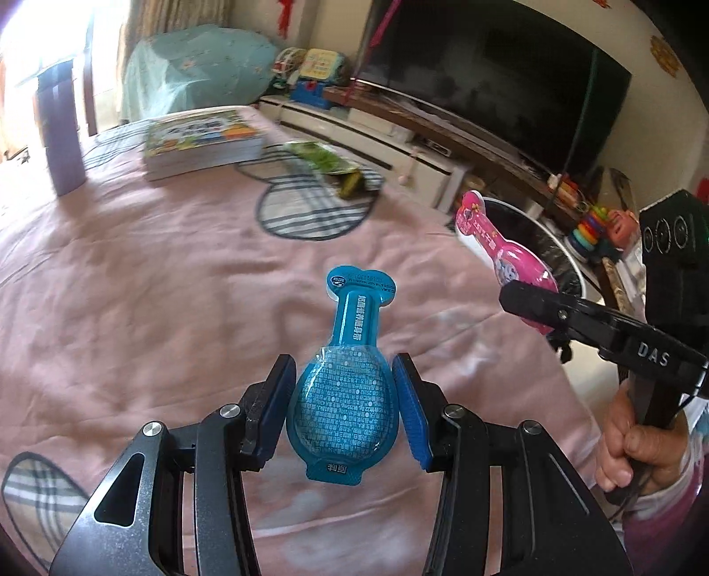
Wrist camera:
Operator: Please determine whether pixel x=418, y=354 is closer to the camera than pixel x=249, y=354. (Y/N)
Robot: N
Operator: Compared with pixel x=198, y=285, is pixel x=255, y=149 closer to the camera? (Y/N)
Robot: N
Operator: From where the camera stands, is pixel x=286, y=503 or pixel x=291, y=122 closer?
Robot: pixel x=286, y=503
